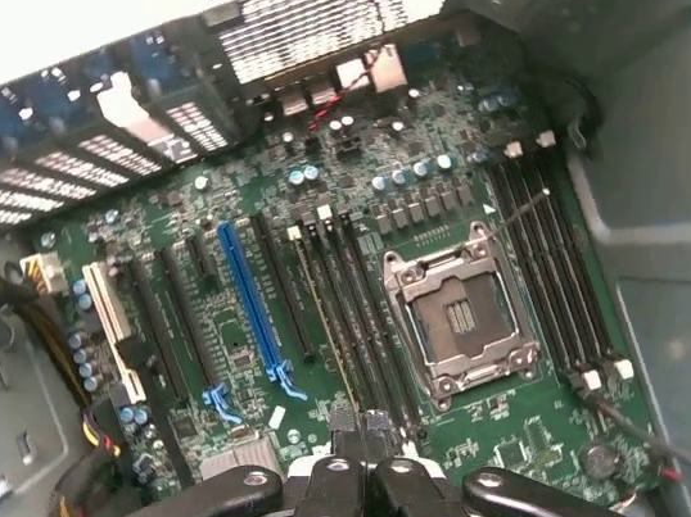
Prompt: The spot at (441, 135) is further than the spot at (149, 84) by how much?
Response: Something like 116 mm.

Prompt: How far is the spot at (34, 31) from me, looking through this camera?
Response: 153 mm, roughly.

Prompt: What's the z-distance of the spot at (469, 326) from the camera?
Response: 309 mm or so.

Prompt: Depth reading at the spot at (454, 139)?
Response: Maybe 311 mm.

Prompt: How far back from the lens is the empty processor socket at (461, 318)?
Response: It's roughly 310 mm from the lens.

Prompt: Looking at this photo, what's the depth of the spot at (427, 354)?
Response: Somewhere near 306 mm.

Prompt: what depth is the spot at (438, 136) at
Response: Approximately 311 mm.

